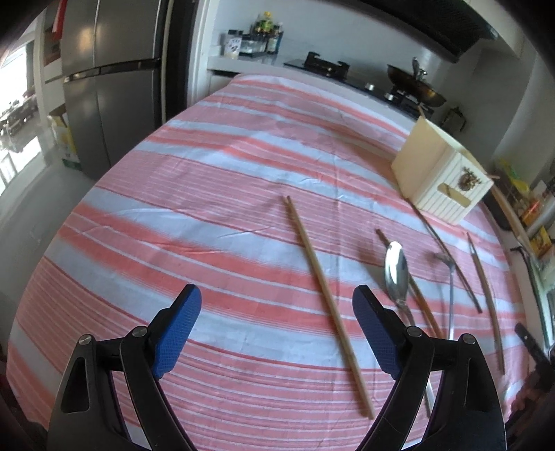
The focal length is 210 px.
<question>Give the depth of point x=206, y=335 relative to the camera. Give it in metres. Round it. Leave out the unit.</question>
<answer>0.13</answer>
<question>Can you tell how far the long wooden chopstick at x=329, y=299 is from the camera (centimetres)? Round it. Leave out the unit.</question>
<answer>17</answer>
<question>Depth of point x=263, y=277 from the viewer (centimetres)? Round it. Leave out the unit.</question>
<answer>17</answer>
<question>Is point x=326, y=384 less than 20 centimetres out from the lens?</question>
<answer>yes</answer>
